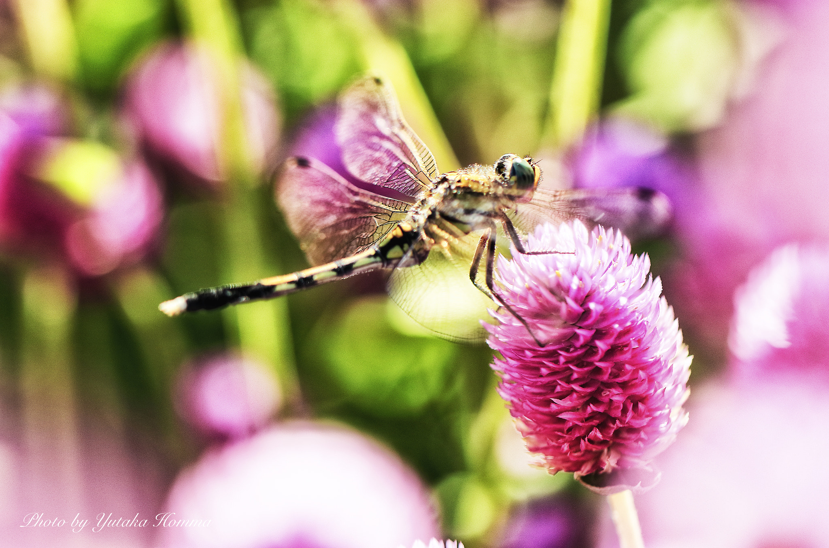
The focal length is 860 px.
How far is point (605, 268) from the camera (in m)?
0.093
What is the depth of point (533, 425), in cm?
9.3
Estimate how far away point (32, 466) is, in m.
0.159
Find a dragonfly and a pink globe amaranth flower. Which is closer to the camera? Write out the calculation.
Dragonfly: at (416, 216), depth ~ 12.0 cm
Pink globe amaranth flower: at (589, 355), depth ~ 9.2 cm
Compare the depths: 9.2 < 12.0
Answer: pink globe amaranth flower
